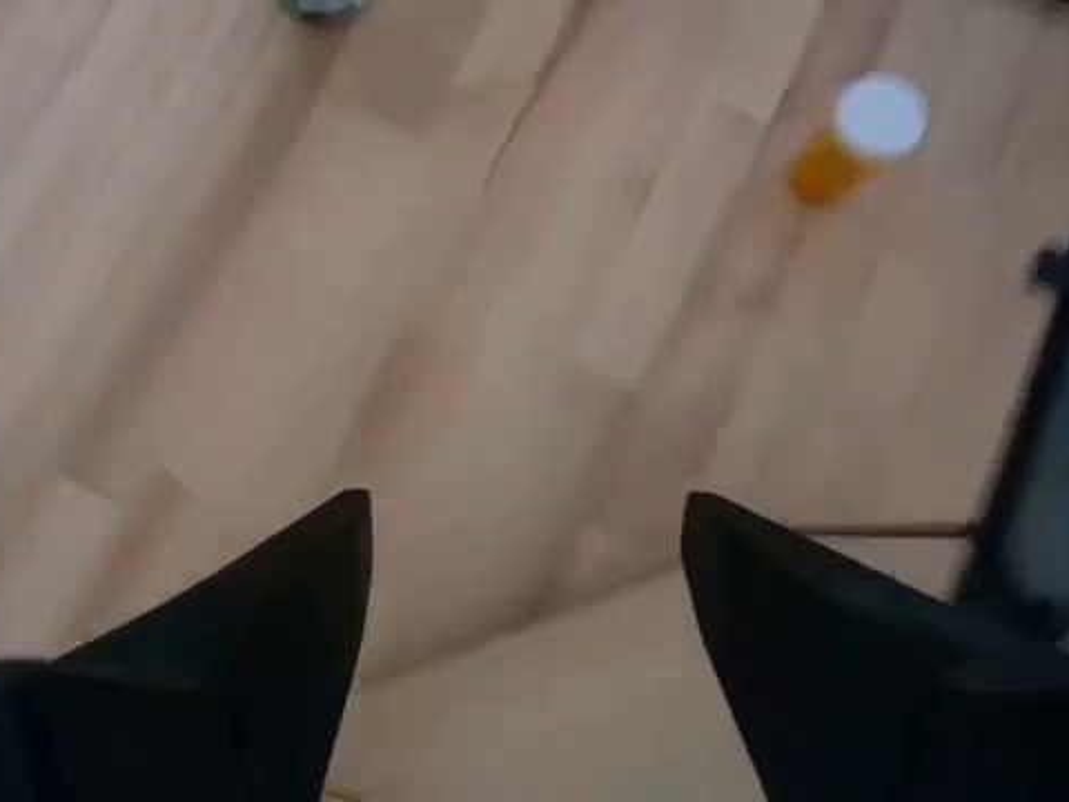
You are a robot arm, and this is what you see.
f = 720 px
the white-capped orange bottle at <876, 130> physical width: 3.7 centimetres
